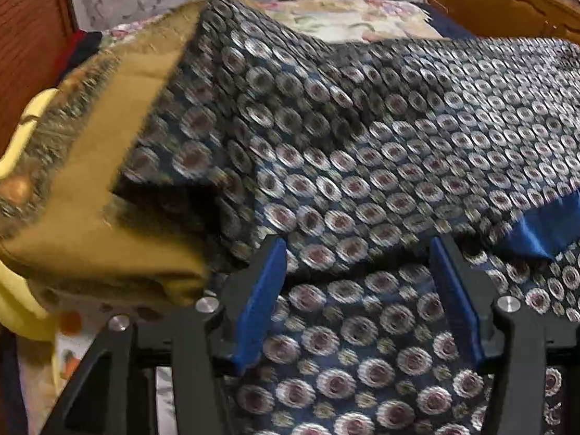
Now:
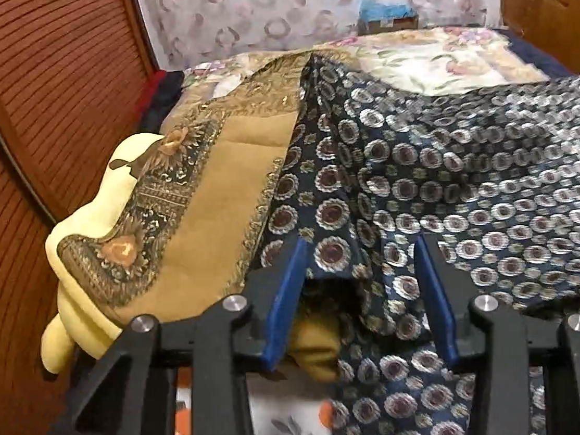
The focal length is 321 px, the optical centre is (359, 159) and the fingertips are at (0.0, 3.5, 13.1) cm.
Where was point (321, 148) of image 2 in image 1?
[198, 65]
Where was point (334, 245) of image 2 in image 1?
[194, 150]
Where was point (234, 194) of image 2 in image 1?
[120, 124]
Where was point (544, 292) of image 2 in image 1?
[437, 225]
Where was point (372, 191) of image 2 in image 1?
[251, 119]
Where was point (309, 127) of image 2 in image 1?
[191, 50]
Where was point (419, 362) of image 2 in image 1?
[299, 301]
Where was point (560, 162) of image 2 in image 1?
[462, 110]
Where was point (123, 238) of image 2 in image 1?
[19, 177]
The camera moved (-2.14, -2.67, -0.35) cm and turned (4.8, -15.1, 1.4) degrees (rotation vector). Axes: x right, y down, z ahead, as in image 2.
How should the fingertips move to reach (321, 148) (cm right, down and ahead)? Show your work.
Same point in image 1: (198, 65)
Lens distortion: too large to triangulate
Estimated depth ≈ 17.9 cm
Right of the camera = (x - centre x) * depth / focal length = (321 - 359) * 17.9 / 321 = -2.1 cm
Down from the camera = (y - centre y) * depth / focal length = (148 - 159) * 17.9 / 321 = -0.6 cm
Offset = (right, down, depth) - fingertips = (-2.1, -0.6, 17.9) - (0.0, 3.5, 13.1) = (-2.1, -4.1, 4.8) cm
If I closed now, would that point be between the fingertips? no
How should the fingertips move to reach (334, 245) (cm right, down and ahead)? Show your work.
Same point in image 1: (194, 150)
Lens distortion: noticeable, but triangulation still works here
With the camera's turn undone = (194, 150) rotated by (-4.8, 15.1, -1.4) degrees = (290, 179)
Shift in y = 179 - 245 = -66 px
Pixels from centre = 179 - 159 = 20 px
Depth = (focal length * move down - pixels from centre * move ahead) / shift = (321 * (-2.67) - 20 * (-0.35)) / (-66) = (-857.07 - (-7)) / (-66) = -850.07 / (-66) = 12.9 cm
Right of the camera ≈ -1.1 cm
Down from the camera ≈ 3.6 cm
Offset = (right, down, depth) - fingertips = (-1.1, 3.6, 12.9) - (0.0, 3.5, 13.1) = (-1.1, 0.1, -0.2) cm
If I closed now, would that point be between the fingertips? yes
